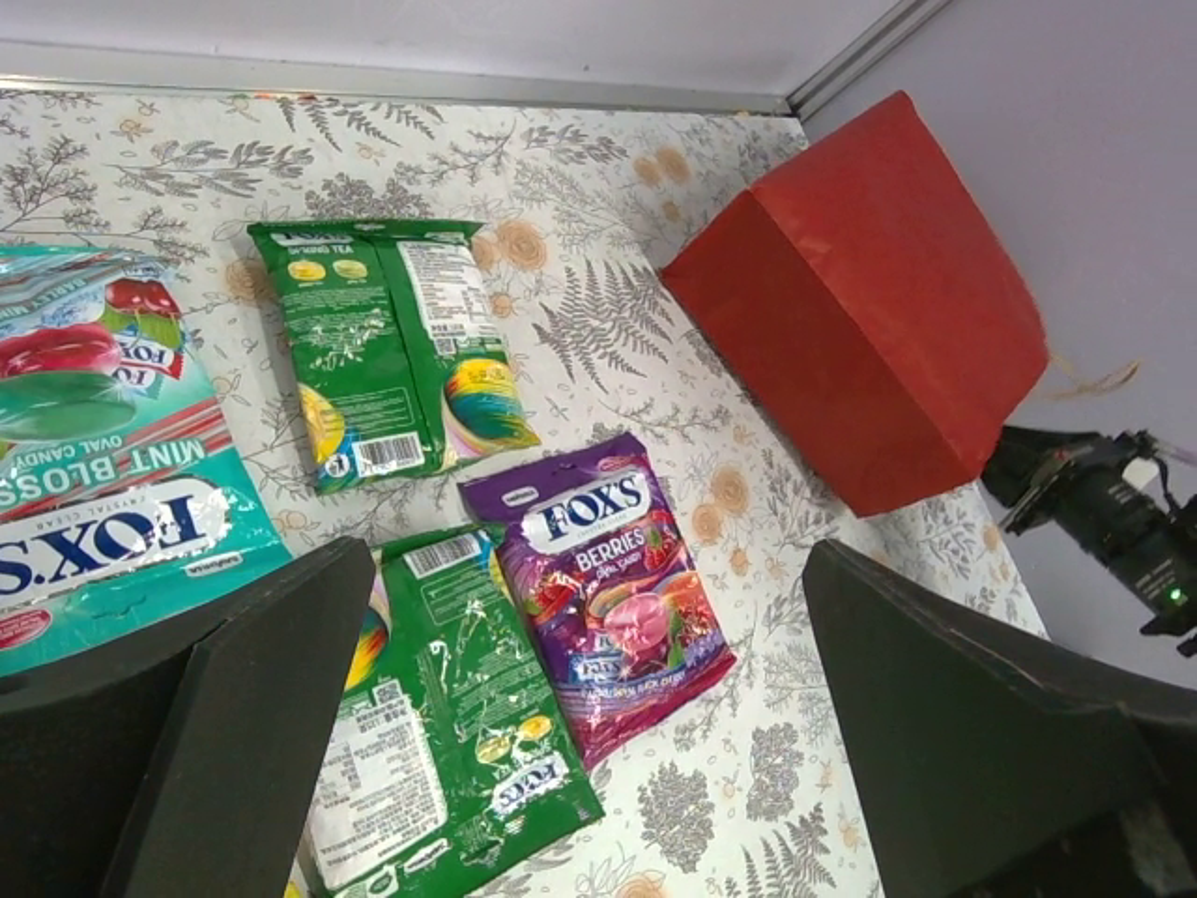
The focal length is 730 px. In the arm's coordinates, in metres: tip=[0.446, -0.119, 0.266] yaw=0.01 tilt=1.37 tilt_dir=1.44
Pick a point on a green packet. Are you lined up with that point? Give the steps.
Green packet: pixel (404, 375)
Where the gripper would land if lowered straight down: (279, 688)
Offset right in the picture ≈ 0.027 m
Offset up in the picture ≈ 0.163 m
Picture right, in the arm's axes = (cos(yaw), sin(yaw)) = (cos(0.01), sin(0.01)) = (1.000, 0.010)
Picture up, in the arm's axes = (-sin(yaw), cos(yaw)) = (-0.010, 1.000)
Move = offset right × picture right + offset up × picture up = 0.027 × (1.000, 0.010) + 0.163 × (-0.010, 1.000) = (0.025, 0.163) m
Goal = tip + move = (0.446, -0.119) + (0.025, 0.163) = (0.471, 0.044) m
Length of the move = √(0.025² + 0.163²) = 0.165 m
Lined up (within 0.02 m)? 0.165 ≥ 0.02, so no
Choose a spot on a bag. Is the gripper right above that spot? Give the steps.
Bag: pixel (595, 562)
Where the gripper would land if lowered straight down: (279, 688)
Offset right in the picture ≈ 0.159 m
Offset up in the picture ≈ 0.083 m
Picture right, in the arm's axes = (cos(yaw), sin(yaw)) = (cos(0.01), sin(0.01)) = (1.000, 0.010)
Picture up, in the arm's axes = (-sin(yaw), cos(yaw)) = (-0.010, 1.000)
Move = offset right × picture right + offset up × picture up = 0.159 × (1.000, 0.010) + 0.083 × (-0.010, 1.000) = (0.158, 0.085) m
Goal = tip + move = (0.446, -0.119) + (0.158, 0.085) = (0.604, -0.034) m
Length of the move = √(0.158² + 0.085²) = 0.179 m
Lined up (within 0.02 m)? 0.179 ≥ 0.02, so no
